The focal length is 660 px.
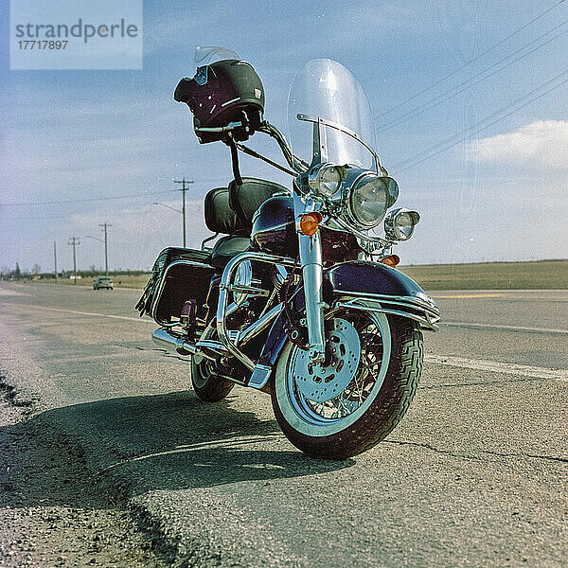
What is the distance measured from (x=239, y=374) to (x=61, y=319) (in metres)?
11.8

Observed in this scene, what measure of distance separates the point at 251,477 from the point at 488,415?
69.8 inches

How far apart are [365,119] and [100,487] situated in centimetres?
251

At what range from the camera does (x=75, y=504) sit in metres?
2.88

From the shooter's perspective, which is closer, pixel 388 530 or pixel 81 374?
pixel 388 530

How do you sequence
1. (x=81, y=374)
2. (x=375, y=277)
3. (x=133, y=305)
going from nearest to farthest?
(x=375, y=277) < (x=81, y=374) < (x=133, y=305)

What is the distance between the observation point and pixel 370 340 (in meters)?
3.29

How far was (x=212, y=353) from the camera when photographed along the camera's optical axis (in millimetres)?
3971

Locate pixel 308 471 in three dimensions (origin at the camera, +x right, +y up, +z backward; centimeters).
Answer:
(11, -89, -310)

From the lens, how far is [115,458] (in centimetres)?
353

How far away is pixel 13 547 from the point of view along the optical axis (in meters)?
2.40

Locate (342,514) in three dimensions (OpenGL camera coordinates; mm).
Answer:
(227, -897, -2553)

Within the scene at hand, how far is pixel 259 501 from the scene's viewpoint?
2.74 meters

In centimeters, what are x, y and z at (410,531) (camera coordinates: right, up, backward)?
(45, -89, -236)

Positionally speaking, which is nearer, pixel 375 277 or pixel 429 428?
pixel 375 277

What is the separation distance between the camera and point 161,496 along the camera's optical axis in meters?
2.86

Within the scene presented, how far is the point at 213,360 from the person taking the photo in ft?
13.3

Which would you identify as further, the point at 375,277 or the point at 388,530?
the point at 375,277

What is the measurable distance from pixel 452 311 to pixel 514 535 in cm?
1070

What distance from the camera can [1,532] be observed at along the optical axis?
8.38 feet

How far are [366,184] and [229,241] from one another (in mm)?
1469

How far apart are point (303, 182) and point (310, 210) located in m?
0.15

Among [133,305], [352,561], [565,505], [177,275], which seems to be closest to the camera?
[352,561]
